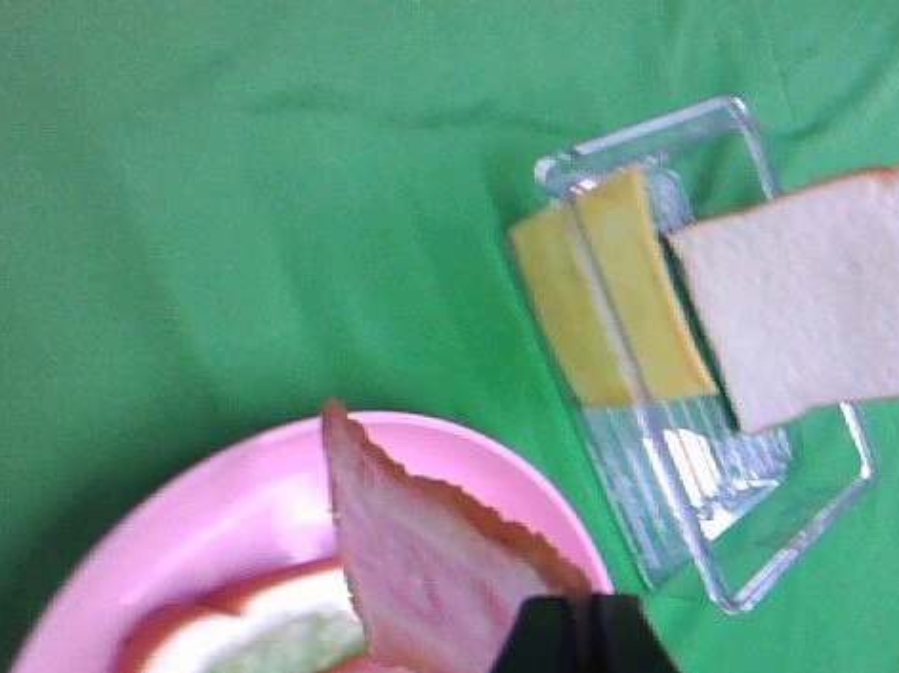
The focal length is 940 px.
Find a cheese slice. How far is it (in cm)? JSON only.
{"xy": [604, 300], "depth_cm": 35.5}
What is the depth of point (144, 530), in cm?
25.3
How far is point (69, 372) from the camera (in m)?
0.271
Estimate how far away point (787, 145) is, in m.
0.535
